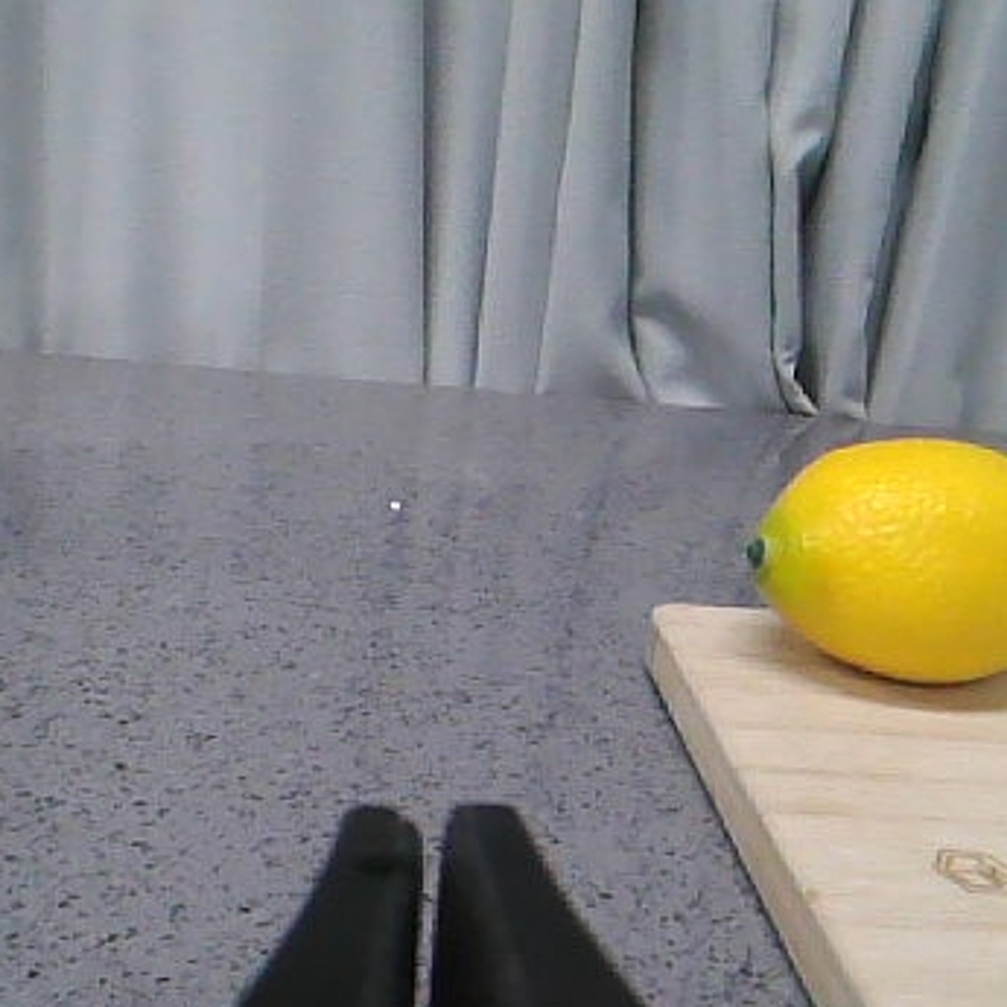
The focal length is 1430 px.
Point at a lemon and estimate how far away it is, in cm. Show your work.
Pixel: (920, 556)
Opposite edges: (915, 439), (915, 681)
Size in pixels = 681 - 439 = 242 px
True size: about 6.3 cm
Depth = focal length * true size / size in pixels = 1430 * 6.3 / 242 = 37.2 cm
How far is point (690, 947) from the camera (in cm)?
29.8
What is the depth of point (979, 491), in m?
0.364
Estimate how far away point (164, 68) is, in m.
0.704
